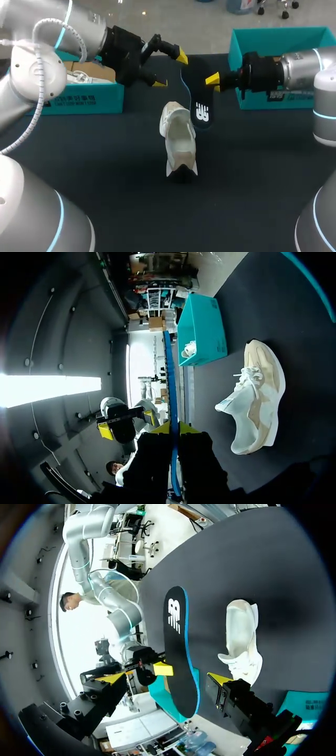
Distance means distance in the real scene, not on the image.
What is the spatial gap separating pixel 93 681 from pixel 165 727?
10.783ft

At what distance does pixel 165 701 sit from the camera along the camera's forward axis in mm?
655

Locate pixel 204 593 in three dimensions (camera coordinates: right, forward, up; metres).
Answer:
(0.153, 0.418, 0.164)

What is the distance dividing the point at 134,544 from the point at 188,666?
178.68 inches

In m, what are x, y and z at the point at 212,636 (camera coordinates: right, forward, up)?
(0.181, 0.420, -0.015)

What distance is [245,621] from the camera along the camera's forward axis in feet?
0.818

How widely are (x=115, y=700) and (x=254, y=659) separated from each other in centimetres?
32.1

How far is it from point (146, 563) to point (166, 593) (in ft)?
8.139

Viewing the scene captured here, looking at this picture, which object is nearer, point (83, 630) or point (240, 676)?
point (240, 676)

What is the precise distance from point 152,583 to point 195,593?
17.14 inches

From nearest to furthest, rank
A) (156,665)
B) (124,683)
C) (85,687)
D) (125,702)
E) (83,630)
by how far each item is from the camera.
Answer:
1. (85,687)
2. (124,683)
3. (156,665)
4. (83,630)
5. (125,702)

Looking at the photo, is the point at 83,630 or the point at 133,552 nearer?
the point at 83,630

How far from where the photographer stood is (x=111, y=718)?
223.2 cm

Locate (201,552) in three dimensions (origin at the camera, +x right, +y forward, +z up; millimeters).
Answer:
(152, 376, 352)

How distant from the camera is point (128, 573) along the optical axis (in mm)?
1900

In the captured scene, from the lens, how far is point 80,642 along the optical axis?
230.0cm

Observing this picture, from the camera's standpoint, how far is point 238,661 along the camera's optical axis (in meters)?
0.196

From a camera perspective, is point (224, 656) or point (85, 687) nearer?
point (85, 687)

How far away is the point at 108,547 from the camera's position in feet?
8.132

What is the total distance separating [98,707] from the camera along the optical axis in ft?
0.160

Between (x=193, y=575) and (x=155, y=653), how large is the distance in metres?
0.380

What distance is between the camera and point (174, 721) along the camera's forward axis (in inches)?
94.10

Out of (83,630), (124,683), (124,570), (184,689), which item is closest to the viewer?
(124,683)
